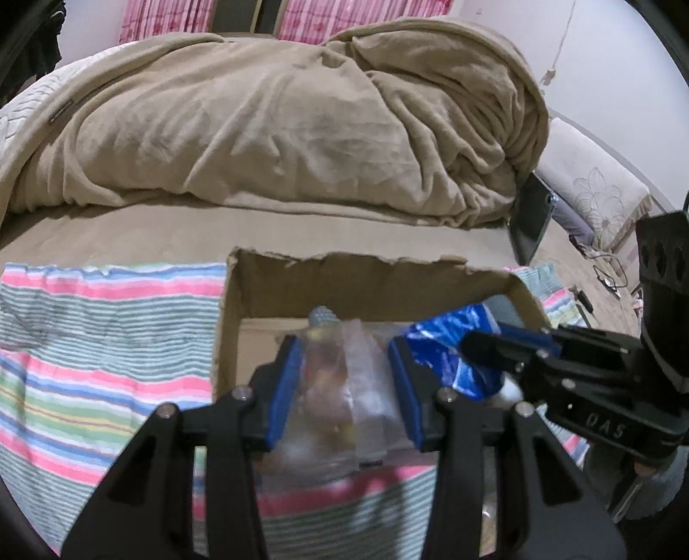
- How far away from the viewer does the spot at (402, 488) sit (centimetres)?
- Roughly 13.0 cm
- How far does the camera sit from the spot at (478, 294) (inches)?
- Roughly 8.8 in
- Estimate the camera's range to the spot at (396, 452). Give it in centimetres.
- Roughly 9.7 cm
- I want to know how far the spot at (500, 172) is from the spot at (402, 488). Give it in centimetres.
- Roughly 56.5 cm
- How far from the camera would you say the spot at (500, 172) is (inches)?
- Roughly 17.8 in
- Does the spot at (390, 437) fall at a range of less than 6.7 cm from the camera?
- No
